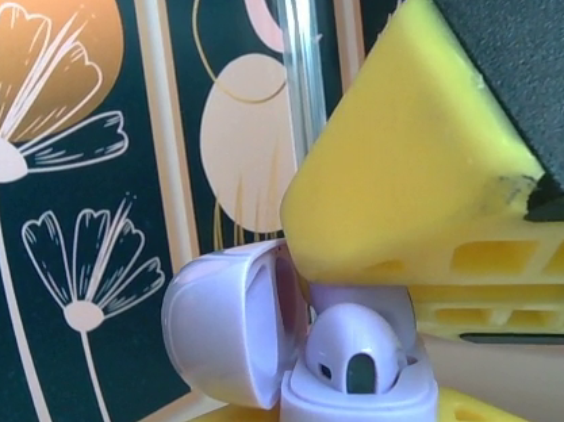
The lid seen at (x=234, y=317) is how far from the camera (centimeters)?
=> Roughly 6.8 centimeters.
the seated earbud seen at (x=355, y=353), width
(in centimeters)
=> roughly 1.3 centimeters
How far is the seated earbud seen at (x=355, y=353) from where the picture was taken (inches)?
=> 2.6 inches.
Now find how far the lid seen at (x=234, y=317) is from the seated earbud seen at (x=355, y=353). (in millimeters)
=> Estimated: 16 millimeters.
